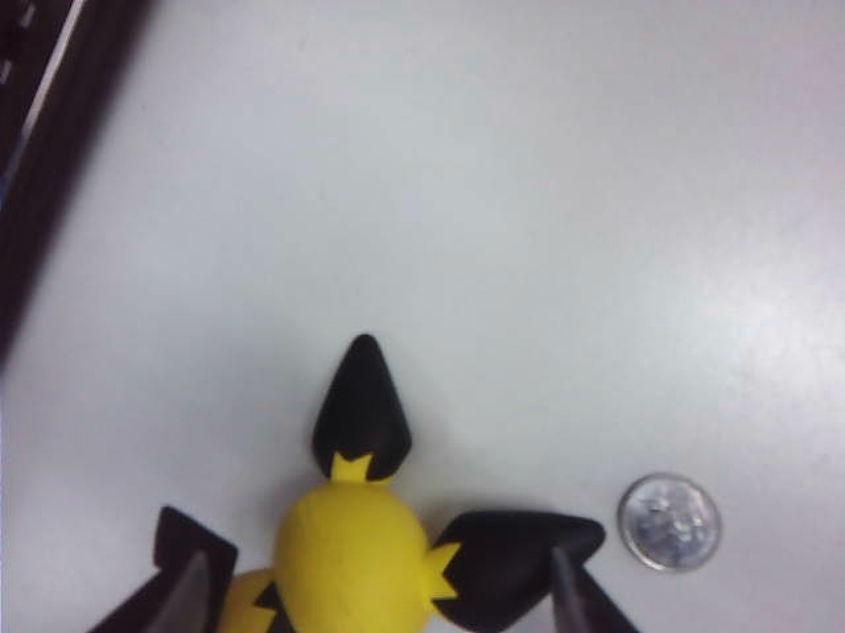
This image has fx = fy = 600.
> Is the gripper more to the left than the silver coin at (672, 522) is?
Yes.
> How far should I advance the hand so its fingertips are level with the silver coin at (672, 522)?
1.7cm.
